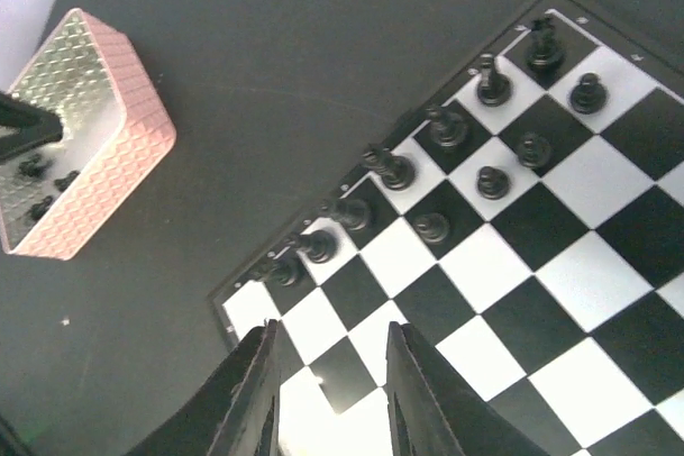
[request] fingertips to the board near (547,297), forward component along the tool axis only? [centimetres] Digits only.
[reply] 8.5
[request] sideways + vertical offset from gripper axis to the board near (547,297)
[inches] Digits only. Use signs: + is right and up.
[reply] [3.8, -2.1]
